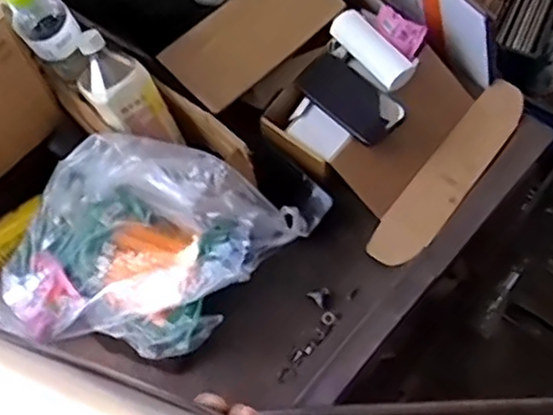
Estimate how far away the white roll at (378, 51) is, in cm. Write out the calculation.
Edge pixels: (333, 20), (406, 82)
Physical span ≈ 14.0 cm
Apparent span = √((406 - 333)² + (82 - 20)²) = 96 px
Focal length ≈ 650 px
Distance = focal length · physical span / apparent span = 650 · 14.0 / 96 = 94.8 cm
